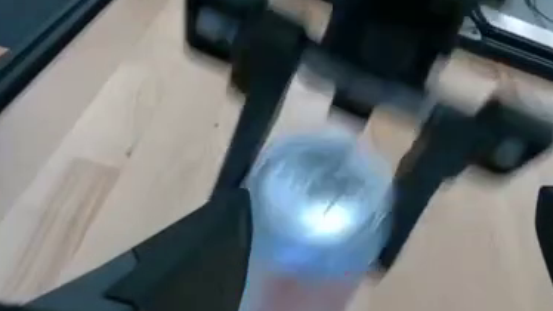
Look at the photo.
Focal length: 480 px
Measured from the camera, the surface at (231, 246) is 9.5 centimetres away.
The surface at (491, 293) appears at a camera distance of 35.6 centimetres.
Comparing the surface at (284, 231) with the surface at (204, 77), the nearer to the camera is the surface at (284, 231).
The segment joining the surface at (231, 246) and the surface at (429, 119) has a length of 15.0 centimetres.
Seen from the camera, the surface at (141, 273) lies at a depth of 7.3 centimetres.
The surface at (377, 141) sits 45.4 centimetres from the camera.
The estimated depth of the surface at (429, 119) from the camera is 21.7 centimetres.
